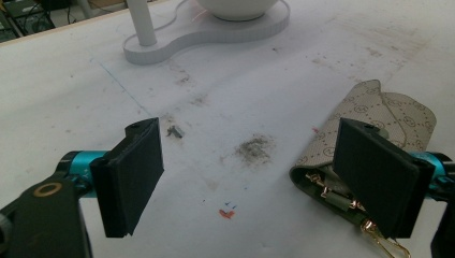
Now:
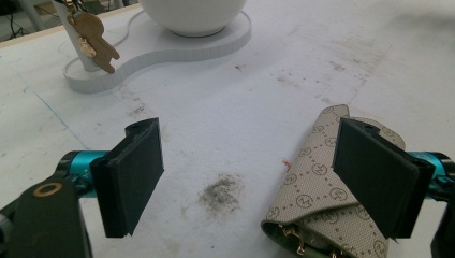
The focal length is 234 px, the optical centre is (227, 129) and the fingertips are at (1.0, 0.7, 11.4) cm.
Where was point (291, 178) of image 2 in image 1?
[320, 136]
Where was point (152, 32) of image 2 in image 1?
[197, 16]
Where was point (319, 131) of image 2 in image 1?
[349, 101]
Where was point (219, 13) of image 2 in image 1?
[259, 0]
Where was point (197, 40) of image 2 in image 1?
[238, 24]
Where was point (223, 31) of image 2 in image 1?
[262, 17]
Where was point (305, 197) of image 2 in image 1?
[331, 149]
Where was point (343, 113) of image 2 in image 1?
[375, 86]
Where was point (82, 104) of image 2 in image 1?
[136, 73]
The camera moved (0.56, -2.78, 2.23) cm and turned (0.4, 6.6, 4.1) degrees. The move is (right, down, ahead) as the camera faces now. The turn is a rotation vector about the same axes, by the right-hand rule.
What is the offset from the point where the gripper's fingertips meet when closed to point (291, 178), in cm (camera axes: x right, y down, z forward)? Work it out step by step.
In image 1: (320, 136)
Lens distortion: small
Without the rotation = (320, 136) rotated by (-0.4, -6.6, -4.1) degrees = (290, 132)
Disparity in y = 132 - 178 = -46 px
Pixels from centre = 132 - 129 = 3 px
Depth = (focal length * move down - pixels from centre * move ahead) / disparity = (234 * (-2.78) - 3 * 2.23) / (-46) = (-650.52 - 6.69) / (-46) = -657.21 / (-46) = 14.3 cm
Right of the camera = (x - centre x) * depth / focal length = (291 - 227) * 14.3 / 234 = 3.9 cm
Down from the camera = (y - centre y) * depth / focal length = (178 - 129) * 14.3 / 234 = 3.0 cm
From the fingertips = (right, down, depth) - fingertips = (3.9, 3.0, 14.3) - (1.0, 0.7, 11.4) = (2.9, 2.3, 2.9) cm
Would the fingertips close on that exact spot? no
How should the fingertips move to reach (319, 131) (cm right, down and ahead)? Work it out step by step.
In image 1: (349, 101)
Lens distortion: small
Without the rotation = (349, 101) rotated by (-0.4, -6.6, -4.1) degrees = (314, 97)
Disparity in y = 97 - 131 = -34 px
Pixels from centre = 97 - 129 = -32 px
Depth = (focal length * move down - pixels from centre * move ahead) / disparity = (234 * (-2.78) - (-32) * 2.23) / (-34) = (-650.52 - (-71.36)) / (-34) = -579.16 / (-34) = 17.0 cm
Right of the camera = (x - centre x) * depth / focal length = (319 - 227) * 17.0 / 234 = 6.7 cm
Down from the camera = (y - centre y) * depth / focal length = (131 - 129) * 17.0 / 234 = 0.1 cm
From the fingertips = (right, down, depth) - fingertips = (6.7, 0.1, 17.0) - (1.0, 0.7, 11.4) = (5.7, -0.6, 5.6) cm
Would the fingertips close on that exact spot? no
